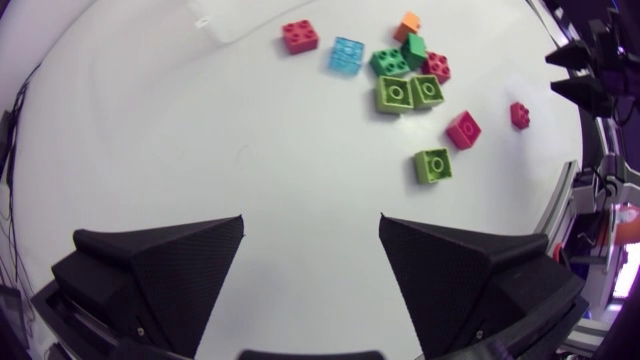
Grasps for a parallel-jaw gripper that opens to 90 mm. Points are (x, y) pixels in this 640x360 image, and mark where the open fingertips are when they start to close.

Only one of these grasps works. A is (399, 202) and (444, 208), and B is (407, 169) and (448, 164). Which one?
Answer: B

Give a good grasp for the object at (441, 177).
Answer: [[427, 138], [436, 195]]

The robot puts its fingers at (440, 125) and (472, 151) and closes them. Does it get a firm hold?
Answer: Yes

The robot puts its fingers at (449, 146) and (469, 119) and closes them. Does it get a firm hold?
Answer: Yes

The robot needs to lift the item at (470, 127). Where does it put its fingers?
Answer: [[449, 113], [470, 150]]

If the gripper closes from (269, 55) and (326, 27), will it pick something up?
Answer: Yes

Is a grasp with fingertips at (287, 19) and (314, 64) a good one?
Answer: Yes

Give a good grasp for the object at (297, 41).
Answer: [[276, 46], [322, 34]]

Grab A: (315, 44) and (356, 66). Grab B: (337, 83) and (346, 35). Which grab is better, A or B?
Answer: B

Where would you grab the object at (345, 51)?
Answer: [[329, 34], [364, 86]]

